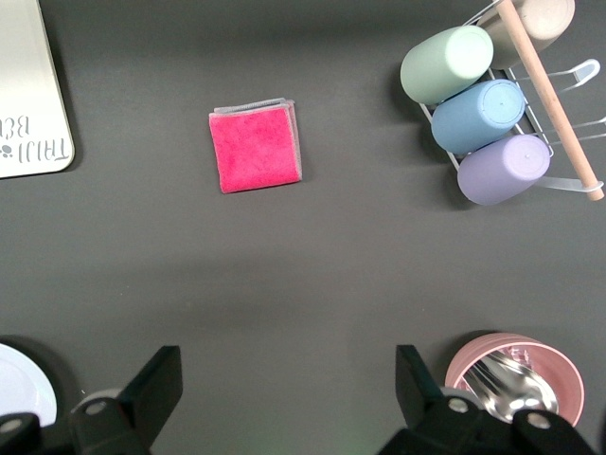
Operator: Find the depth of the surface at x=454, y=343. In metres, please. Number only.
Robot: 0.607
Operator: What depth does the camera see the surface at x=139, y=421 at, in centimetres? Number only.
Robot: 11.8
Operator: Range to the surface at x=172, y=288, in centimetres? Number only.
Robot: 59.8
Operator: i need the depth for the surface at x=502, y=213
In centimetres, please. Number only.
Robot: 56.7
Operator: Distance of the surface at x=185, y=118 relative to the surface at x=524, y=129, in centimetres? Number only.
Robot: 50.4
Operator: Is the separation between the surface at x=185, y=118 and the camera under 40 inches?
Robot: yes
